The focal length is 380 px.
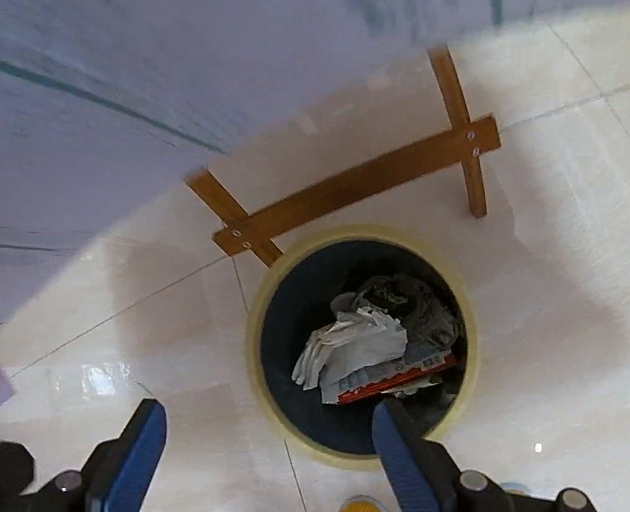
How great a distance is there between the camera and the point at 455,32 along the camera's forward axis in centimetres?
9.0

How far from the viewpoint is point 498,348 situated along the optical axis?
51.2 cm

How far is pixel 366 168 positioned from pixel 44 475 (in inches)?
54.79

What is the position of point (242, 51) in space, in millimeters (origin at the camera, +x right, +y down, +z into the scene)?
(-16, -49, 80)

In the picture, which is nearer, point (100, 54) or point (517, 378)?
point (100, 54)

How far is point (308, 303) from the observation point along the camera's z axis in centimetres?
44.7

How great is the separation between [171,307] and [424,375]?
0.548 meters

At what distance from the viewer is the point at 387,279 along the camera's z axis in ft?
1.496

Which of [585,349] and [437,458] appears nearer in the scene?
[437,458]

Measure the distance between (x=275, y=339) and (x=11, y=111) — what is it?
37.9 centimetres

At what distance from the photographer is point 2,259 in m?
0.119

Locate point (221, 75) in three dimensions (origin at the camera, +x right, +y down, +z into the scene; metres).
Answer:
(-0.022, -0.046, 0.085)

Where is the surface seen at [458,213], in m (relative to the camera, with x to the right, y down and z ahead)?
(0.228, -0.072, 0.569)

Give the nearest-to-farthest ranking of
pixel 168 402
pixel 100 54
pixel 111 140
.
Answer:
pixel 100 54, pixel 111 140, pixel 168 402

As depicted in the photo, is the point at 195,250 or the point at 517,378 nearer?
the point at 517,378

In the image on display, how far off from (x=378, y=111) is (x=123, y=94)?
0.651 metres

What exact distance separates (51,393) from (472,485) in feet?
4.121

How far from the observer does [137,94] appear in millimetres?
80

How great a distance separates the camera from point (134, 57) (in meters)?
0.069

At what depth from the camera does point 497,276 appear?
1.742ft

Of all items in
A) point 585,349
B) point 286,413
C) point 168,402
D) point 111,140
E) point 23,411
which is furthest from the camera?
point 23,411

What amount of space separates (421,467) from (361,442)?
334 mm

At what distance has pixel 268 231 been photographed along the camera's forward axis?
0.526 meters
